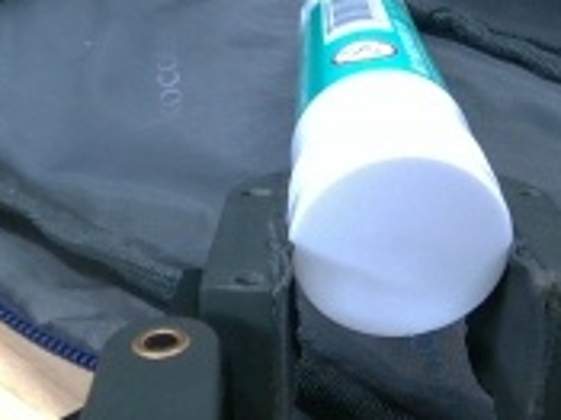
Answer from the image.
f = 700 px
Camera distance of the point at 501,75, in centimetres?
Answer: The depth is 16.0 cm.
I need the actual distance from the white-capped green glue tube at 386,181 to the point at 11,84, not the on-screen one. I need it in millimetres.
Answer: Roughly 135 mm.
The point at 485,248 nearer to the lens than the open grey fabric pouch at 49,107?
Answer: yes
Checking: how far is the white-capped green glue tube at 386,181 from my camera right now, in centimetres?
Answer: It's roughly 8.0 cm from the lens.
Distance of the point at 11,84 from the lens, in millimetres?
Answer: Looks like 183 mm.
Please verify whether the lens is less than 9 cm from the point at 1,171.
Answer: no
